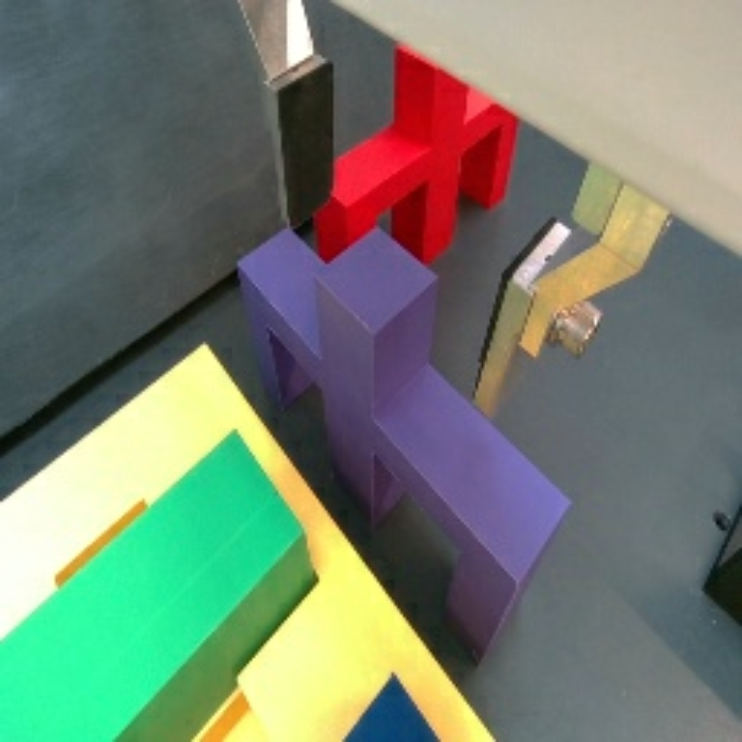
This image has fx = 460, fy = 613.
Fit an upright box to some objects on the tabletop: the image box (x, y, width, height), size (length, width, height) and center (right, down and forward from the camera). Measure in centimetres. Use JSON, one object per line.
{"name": "purple block", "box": [238, 229, 330, 429], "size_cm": [15.2, 3.1, 10.0], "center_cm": [0.1, 1.1, 19.0]}

